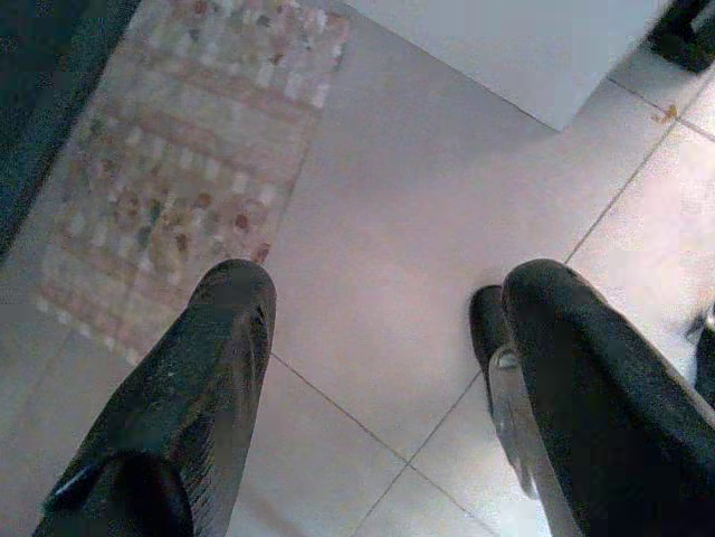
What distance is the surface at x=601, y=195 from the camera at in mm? The camera is 568mm from the surface at x=601, y=195.
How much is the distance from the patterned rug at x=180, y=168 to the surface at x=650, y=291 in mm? They're about 665mm apart.
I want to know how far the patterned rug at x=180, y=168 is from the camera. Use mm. 694mm or so.
